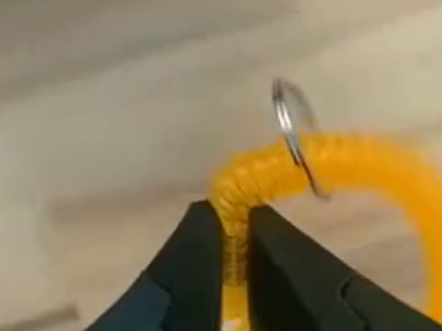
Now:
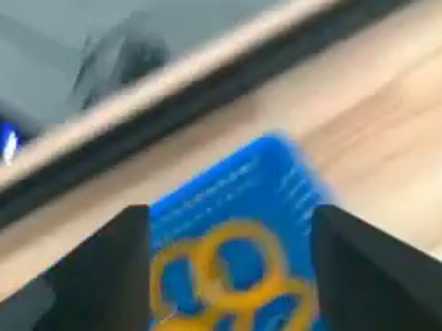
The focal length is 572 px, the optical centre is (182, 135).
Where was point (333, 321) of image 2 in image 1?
on the gripper
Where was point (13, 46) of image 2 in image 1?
out of view
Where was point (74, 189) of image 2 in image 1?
out of view
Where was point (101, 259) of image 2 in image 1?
on the gripper
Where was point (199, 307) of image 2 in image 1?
out of view
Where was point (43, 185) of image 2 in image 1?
out of view
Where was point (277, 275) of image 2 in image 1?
out of view
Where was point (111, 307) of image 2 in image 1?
on the gripper
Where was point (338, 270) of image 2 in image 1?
on the gripper
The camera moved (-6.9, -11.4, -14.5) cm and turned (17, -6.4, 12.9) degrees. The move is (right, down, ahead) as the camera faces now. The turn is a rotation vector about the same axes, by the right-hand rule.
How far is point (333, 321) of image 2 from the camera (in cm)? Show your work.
In image 1: it moves with the camera, so can't triangulate
Estimated depth ≈ 9.4 cm
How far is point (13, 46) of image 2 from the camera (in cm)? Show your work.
In image 1: out of view, so can't triangulate
Estimated depth ≈ 131.7 cm
